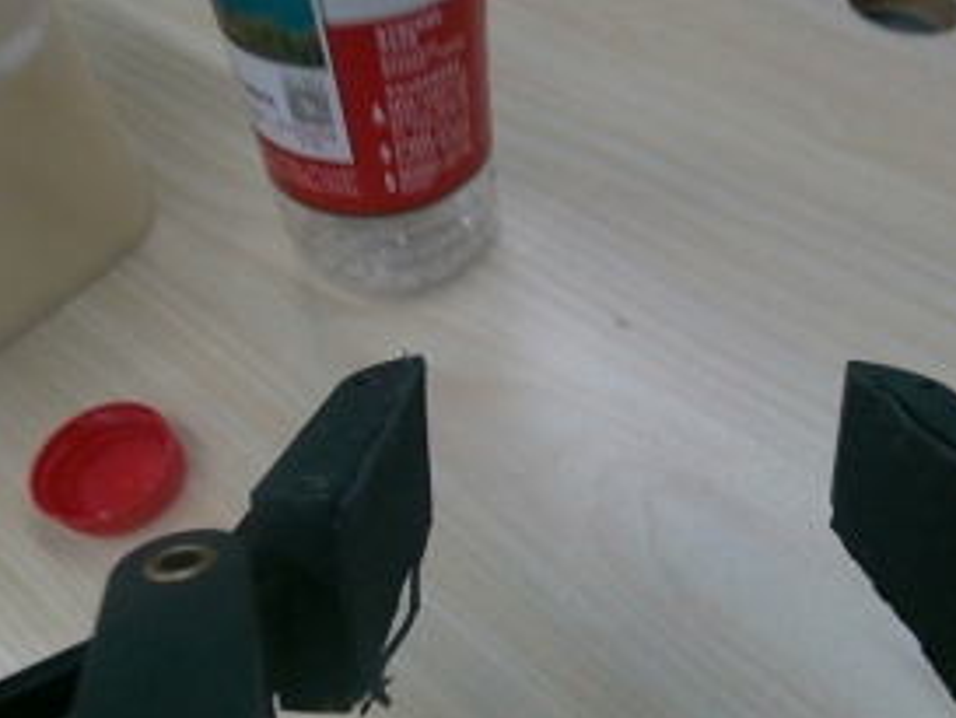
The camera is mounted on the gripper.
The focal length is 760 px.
Teleop here, how wide is the cap so I can set the jaws?
[A] 0.022m
[B] 0.037m
[C] 0.061m
[D] 0.102m
-> [B]
distance the bottle at [369, 99] and the cap at [106, 467]
[A] 0.114m
[B] 0.057m
-> [A]
Give me the range from the camera to the bottle.
[A] 0.090m
[B] 0.048m
[C] 0.169m
-> [C]
